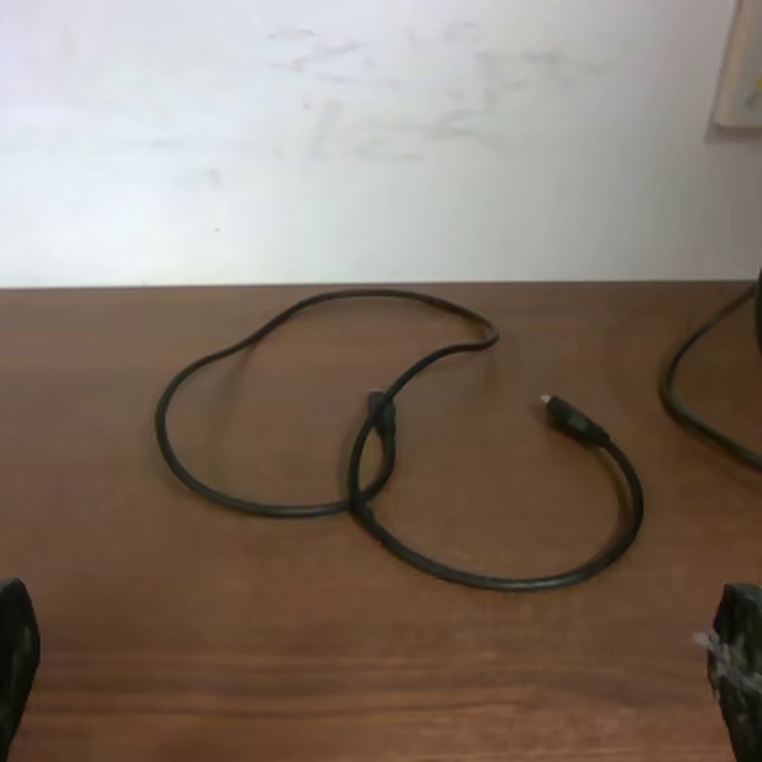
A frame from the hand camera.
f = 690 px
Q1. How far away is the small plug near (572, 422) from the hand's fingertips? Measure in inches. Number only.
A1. 13.5

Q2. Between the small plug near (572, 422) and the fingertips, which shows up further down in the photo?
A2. the fingertips

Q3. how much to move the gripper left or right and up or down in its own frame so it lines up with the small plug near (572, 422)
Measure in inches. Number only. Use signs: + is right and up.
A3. (4.6, -5.0)

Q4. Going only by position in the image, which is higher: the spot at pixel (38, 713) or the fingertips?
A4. the fingertips

